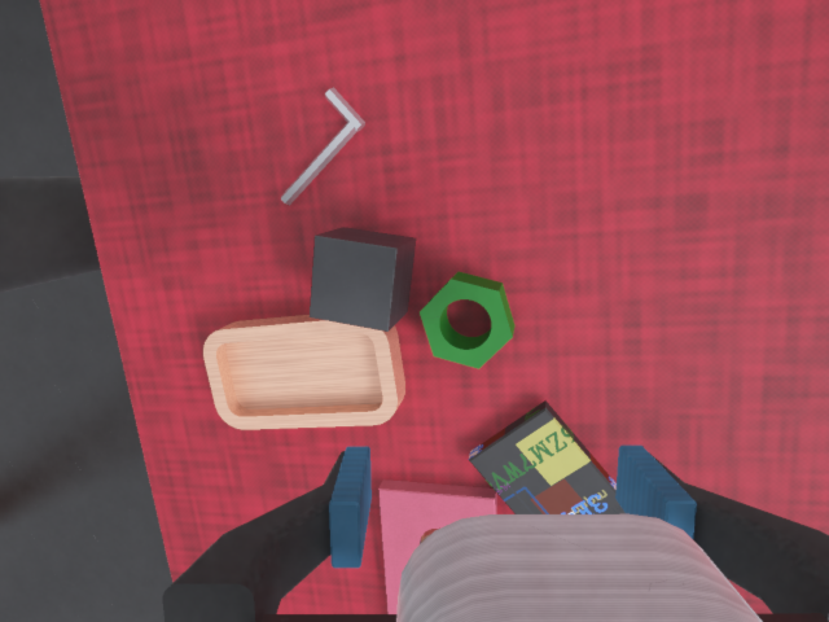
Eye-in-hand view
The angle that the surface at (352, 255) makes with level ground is 0 degrees.
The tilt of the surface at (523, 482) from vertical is 90 degrees.
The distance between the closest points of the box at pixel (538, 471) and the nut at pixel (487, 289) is 3.1 cm.
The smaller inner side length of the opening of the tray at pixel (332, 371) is 3.5 cm.
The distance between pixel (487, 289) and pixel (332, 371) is 8.1 cm.
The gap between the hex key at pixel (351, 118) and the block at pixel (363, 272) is 2.2 cm.
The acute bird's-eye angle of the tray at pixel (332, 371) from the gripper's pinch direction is 8 degrees.
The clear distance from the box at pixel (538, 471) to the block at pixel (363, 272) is 6.5 cm.
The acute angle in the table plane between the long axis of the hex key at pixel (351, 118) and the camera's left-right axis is 44 degrees.
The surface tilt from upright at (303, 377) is 90 degrees.
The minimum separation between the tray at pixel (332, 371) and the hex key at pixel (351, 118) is 4.8 cm.
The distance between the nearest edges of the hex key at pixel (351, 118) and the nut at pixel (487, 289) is 6.8 cm.
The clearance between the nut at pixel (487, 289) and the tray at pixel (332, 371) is 1.7 cm.
